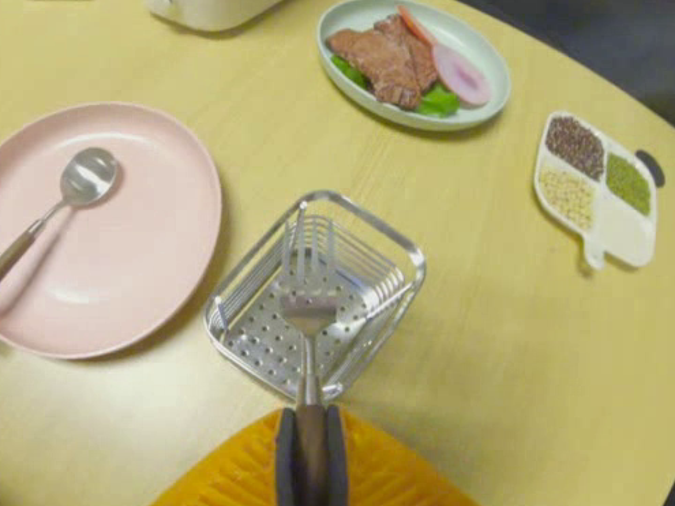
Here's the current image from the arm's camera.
Prompt: For the spot at pixel (147, 340) and the spot at pixel (446, 82), whose distance to the camera is larger?
Response: the spot at pixel (446, 82)

Prompt: In terms of depth, which comes first from the camera: the spot at pixel (146, 368) or the spot at pixel (225, 192)?
Response: the spot at pixel (146, 368)

Prompt: Need to know if the spot at pixel (285, 469) is further from the camera than the spot at pixel (494, 394). True or false?
Response: false

Prompt: How much distance separates the camera from the spot at pixel (356, 229)?
Response: 33.0 centimeters

